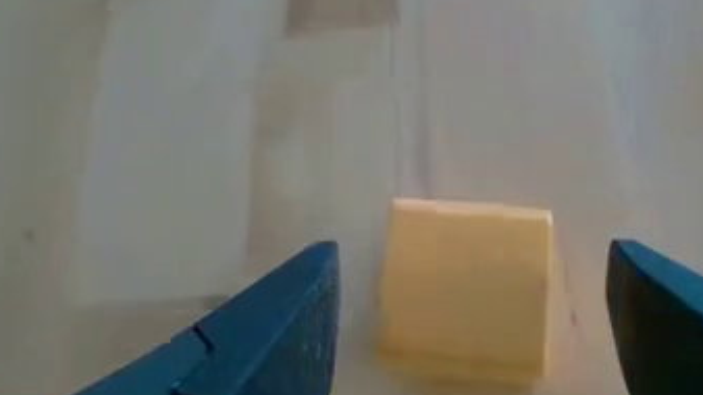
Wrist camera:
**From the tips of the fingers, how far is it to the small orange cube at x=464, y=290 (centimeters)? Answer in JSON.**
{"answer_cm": 1.4}

